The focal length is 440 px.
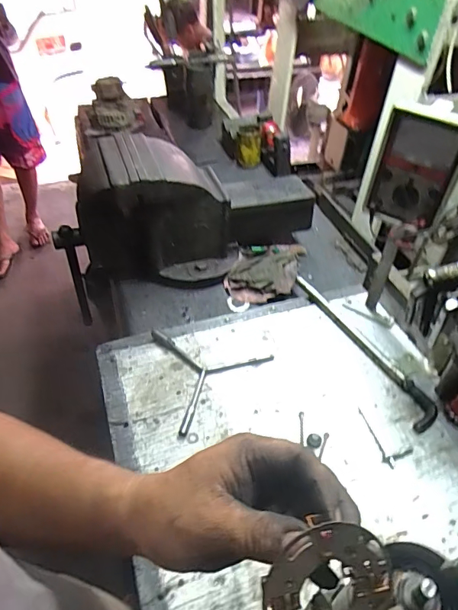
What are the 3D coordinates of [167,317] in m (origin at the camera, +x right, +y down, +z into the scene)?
(-0.128, 0.026, 0.921)

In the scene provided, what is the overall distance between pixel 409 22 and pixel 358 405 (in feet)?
2.739

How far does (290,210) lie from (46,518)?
833 mm

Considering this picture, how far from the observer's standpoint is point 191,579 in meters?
0.559

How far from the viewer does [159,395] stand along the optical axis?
750mm

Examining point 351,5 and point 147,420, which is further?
point 351,5

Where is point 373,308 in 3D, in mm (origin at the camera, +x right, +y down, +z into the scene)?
(299, 7, 912)

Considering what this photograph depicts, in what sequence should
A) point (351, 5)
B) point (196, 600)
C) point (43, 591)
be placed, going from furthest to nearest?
point (351, 5) → point (196, 600) → point (43, 591)

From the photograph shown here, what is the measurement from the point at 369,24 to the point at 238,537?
1.257m

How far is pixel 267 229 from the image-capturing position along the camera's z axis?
102.2 cm

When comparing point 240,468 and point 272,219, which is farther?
point 272,219

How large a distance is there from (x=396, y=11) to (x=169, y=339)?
93.0cm

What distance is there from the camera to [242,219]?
3.196 ft

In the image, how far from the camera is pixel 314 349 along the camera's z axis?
837mm

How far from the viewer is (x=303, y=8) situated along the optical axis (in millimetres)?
1437

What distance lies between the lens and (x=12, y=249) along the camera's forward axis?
2117 mm

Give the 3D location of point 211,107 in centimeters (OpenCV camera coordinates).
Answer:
(-5.9, -68.3, 152.5)

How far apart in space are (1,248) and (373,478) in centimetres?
200.0

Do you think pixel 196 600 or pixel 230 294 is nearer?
pixel 196 600

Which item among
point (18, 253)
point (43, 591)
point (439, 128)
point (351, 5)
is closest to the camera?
point (43, 591)

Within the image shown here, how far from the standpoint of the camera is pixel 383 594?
24.4 centimetres

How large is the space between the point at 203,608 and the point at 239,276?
2.058 ft

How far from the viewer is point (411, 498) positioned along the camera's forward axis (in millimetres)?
640
